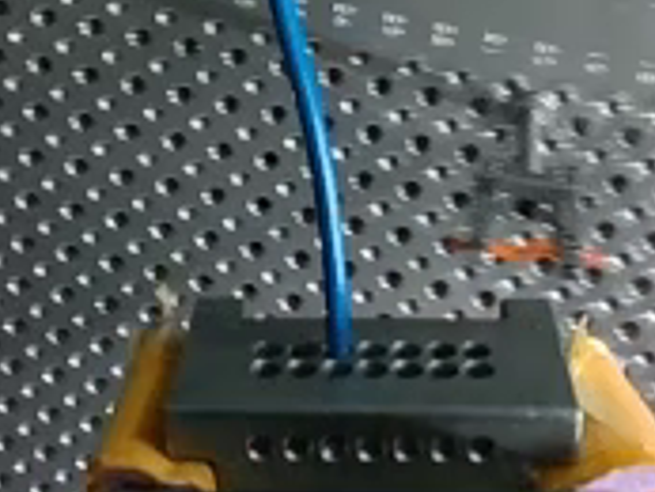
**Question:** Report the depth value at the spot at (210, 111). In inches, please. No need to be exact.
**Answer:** Relative to the camera, the spot at (210, 111) sits at a depth of 18 inches.

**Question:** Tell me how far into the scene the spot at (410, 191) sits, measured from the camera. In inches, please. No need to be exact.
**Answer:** Measured from the camera, the spot at (410, 191) is 18 inches away.

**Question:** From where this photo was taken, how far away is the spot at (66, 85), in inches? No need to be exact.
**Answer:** The camera is separated from the spot at (66, 85) by 19 inches.

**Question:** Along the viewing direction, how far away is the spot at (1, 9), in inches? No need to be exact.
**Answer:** The camera is separated from the spot at (1, 9) by 18 inches.

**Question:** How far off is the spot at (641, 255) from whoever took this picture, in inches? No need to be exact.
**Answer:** From the lens, the spot at (641, 255) is about 18 inches away.

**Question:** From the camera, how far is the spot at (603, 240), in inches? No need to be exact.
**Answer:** The camera is separated from the spot at (603, 240) by 18 inches.

